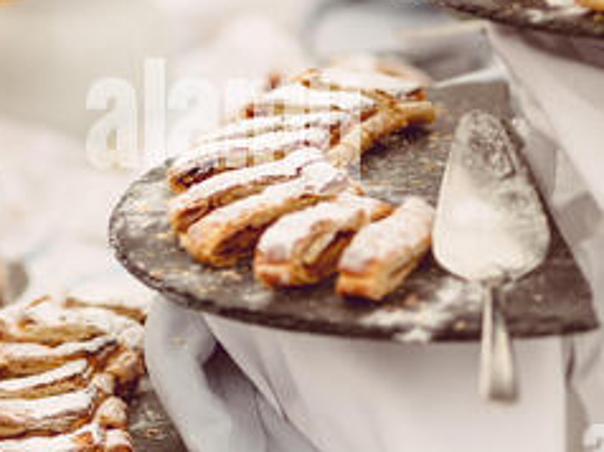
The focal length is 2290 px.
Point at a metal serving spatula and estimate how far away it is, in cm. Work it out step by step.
Position in the image: (488, 234)
Opposite edges: (480, 113), (501, 399)
Size in pixels = √((501 - 480)² + (399 - 113)²) = 287 px
Actual size ≈ 15.9 cm
Depth = focal length × actual size / size in pixels = 2290 × 15.9 / 287 = 126.9 cm
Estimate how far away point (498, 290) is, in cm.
119.8
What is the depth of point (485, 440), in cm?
124.3
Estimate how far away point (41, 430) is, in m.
1.331
